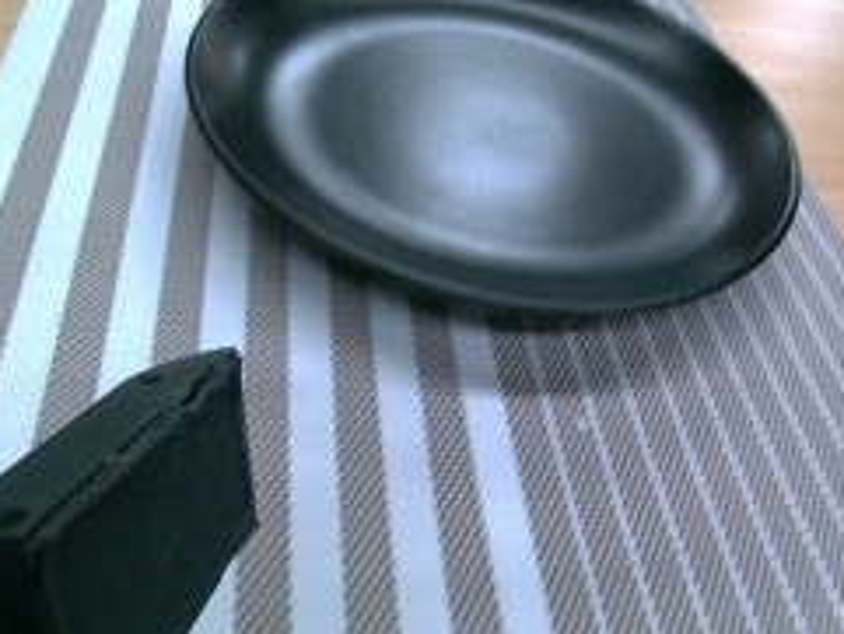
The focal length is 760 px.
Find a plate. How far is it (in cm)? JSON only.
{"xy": [488, 124], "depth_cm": 29.3}
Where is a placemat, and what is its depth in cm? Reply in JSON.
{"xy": [604, 548], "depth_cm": 18.9}
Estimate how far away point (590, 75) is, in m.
0.33
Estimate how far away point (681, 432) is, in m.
0.22
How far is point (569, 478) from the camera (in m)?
0.20
